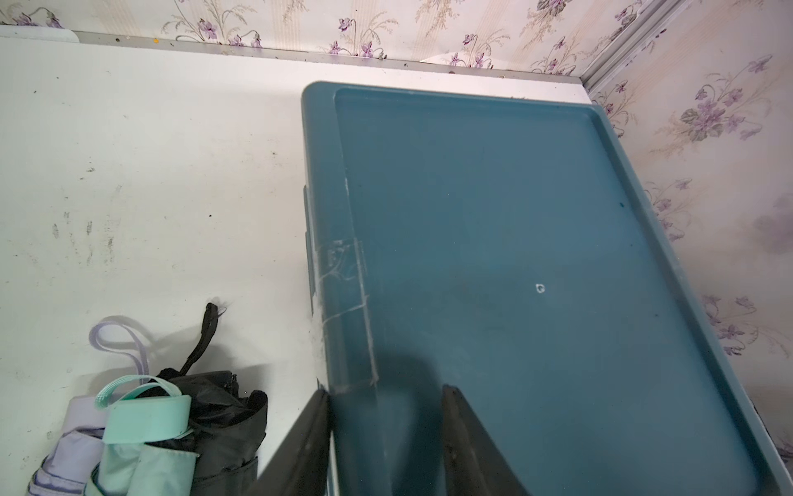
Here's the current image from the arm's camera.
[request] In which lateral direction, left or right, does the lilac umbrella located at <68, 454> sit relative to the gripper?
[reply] My answer: left.
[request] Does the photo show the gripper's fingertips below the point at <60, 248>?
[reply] Yes.
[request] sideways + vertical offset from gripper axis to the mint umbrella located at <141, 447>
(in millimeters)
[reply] Go 169 mm left and 111 mm down.
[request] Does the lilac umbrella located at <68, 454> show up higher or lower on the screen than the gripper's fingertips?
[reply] The lilac umbrella located at <68, 454> is lower in the picture.
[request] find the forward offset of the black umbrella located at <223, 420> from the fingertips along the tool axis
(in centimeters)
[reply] 7.2 cm forward.
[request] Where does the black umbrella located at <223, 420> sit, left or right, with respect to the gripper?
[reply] I'm going with left.
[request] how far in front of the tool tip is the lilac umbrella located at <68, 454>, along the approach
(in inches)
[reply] About 2.1 in.
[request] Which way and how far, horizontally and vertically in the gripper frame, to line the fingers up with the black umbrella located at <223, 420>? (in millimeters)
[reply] Shift 130 mm left and 123 mm down.
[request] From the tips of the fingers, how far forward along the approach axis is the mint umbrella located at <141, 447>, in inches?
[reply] Estimated 1.9 in.
